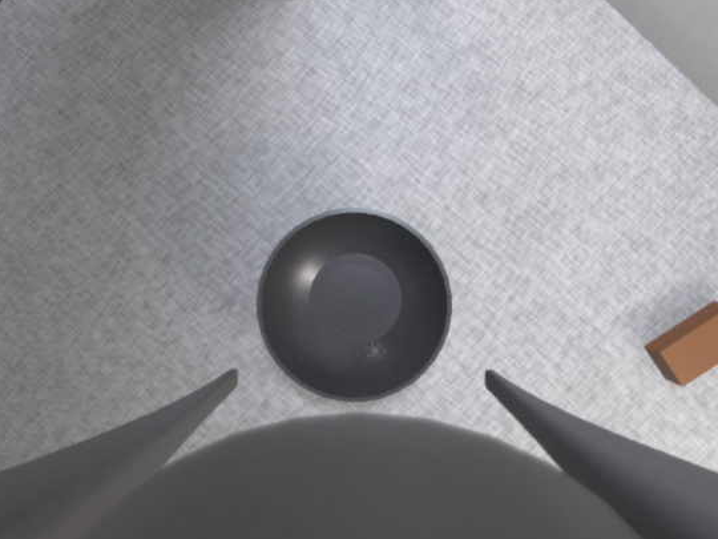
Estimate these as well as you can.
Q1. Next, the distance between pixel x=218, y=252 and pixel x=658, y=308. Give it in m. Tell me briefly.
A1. Around 0.329 meters.

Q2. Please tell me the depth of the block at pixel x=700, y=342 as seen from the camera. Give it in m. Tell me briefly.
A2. Somewhere near 0.289 meters.

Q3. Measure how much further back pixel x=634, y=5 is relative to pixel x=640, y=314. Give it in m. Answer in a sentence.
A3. Pixel x=634, y=5 sits 0.245 meters further back.

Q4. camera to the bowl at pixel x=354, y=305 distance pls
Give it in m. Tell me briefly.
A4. Estimated at 0.304 meters.

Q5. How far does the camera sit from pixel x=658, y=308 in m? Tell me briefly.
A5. 0.305 meters.

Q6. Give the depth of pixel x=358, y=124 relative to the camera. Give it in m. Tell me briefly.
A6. Roughly 0.301 meters.

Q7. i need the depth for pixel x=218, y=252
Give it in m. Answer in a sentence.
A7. I'd say 0.308 meters.

